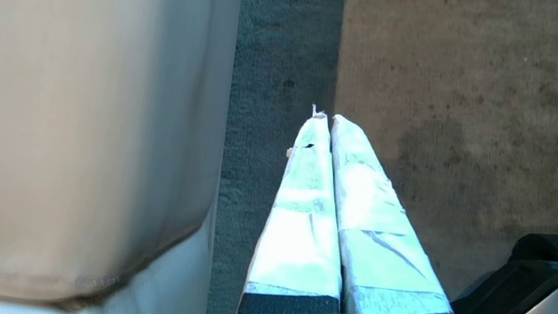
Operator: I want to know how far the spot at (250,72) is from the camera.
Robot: 59.2 cm
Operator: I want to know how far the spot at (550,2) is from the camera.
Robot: 56.3 cm
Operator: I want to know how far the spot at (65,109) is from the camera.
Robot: 17.0 cm
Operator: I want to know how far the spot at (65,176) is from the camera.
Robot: 17.3 cm
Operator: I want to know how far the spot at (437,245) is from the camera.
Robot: 57.5 cm
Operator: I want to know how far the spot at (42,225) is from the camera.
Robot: 17.4 cm
